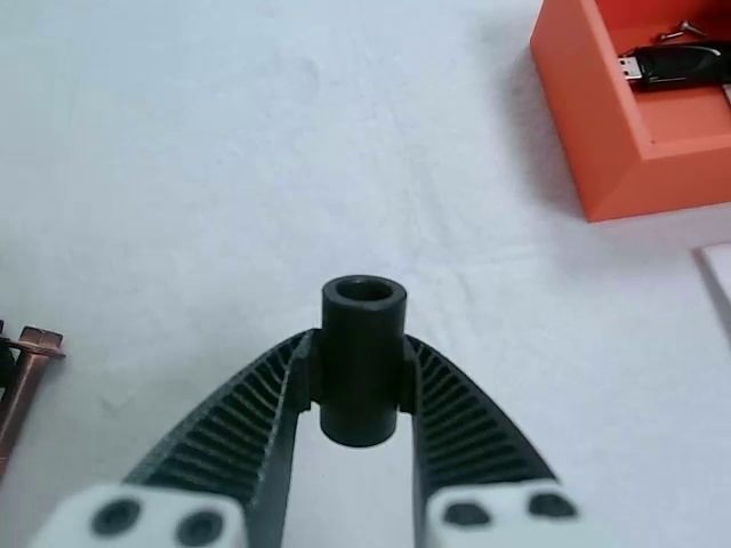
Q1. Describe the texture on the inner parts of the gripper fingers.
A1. The gripper fingers have a row of parallel ridges.

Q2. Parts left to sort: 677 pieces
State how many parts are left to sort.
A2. There are 677 pieces left to sort.

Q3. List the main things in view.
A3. Gripper fingers, black hollow cylinder, orange tray, USB stick, screws, bolt

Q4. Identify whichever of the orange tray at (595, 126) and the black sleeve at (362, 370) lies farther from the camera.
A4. the orange tray

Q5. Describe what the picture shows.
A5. A gripper holds a black hollow cylinder above a pale surface, with an orange tray of small items at the upper right and a bolt at the left edge.

